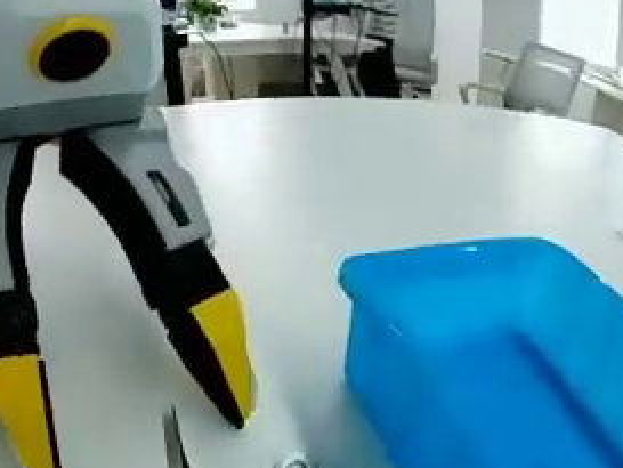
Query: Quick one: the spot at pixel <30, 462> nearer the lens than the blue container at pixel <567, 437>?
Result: Yep.
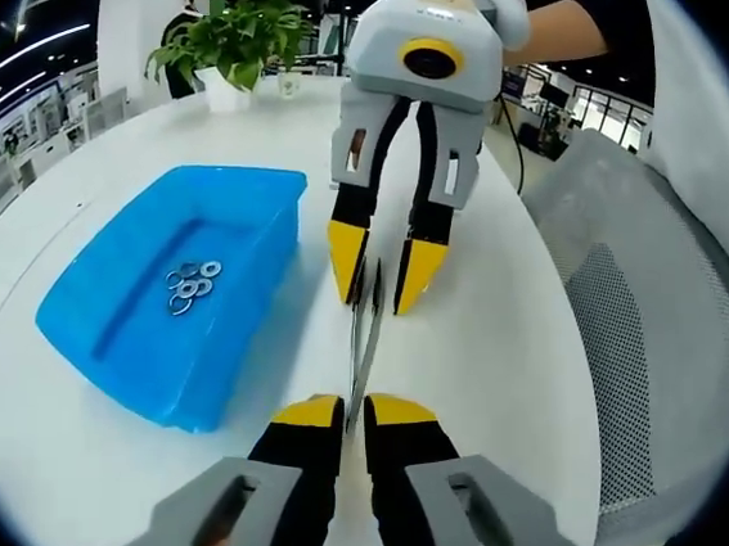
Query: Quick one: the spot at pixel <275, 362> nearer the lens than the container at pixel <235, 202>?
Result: Yep.
